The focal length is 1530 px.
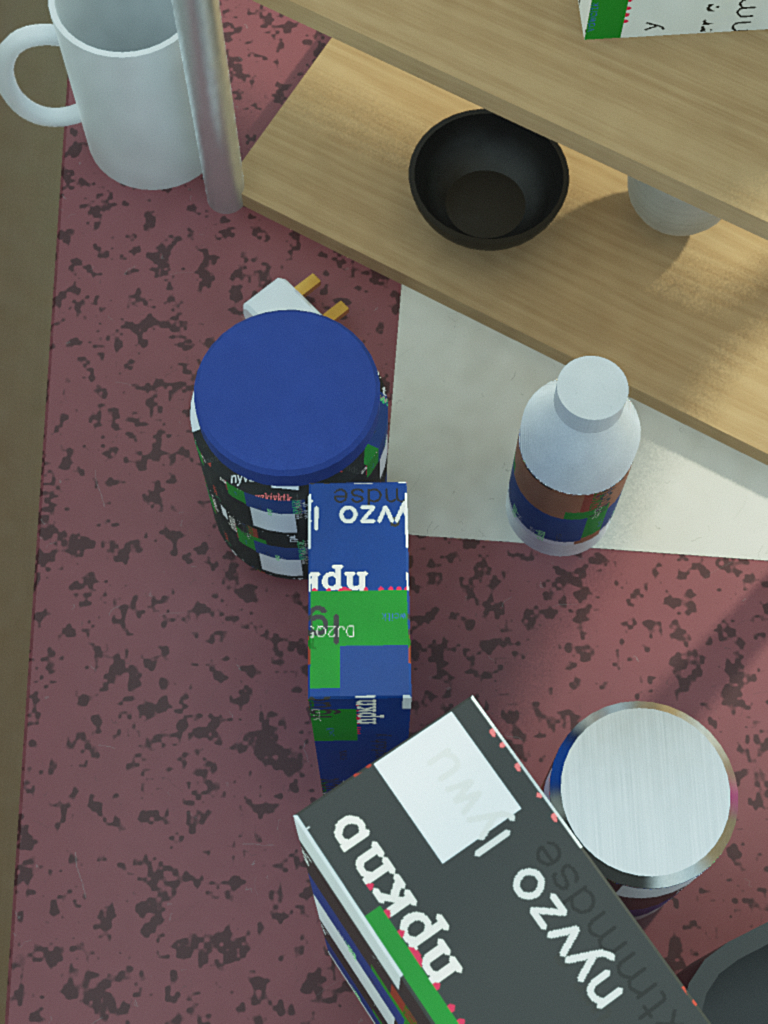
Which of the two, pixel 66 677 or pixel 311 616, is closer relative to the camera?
pixel 311 616

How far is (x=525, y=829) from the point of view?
1.292ft

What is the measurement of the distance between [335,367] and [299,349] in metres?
0.018

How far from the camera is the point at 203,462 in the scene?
66.6 centimetres

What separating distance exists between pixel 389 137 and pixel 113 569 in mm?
281

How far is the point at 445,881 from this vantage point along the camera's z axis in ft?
1.276

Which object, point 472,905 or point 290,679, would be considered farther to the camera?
point 290,679

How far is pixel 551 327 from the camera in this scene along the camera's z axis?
78.8cm

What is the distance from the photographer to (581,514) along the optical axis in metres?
0.703

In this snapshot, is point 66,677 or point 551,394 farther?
point 66,677

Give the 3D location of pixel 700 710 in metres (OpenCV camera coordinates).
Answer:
(0.149, 0.094, 0.723)

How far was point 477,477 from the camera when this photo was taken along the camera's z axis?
30.24 inches

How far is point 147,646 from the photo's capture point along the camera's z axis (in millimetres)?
734

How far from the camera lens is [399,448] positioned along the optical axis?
774mm

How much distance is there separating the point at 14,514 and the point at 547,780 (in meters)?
0.782

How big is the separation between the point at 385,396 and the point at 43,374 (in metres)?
0.823

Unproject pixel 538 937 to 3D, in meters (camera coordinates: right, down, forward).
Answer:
(0.039, 0.106, 0.384)

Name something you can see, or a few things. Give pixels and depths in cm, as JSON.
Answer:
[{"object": "mug", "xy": [116, 87], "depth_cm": 75.2}, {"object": "bowl", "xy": [487, 180], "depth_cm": 81.7}]
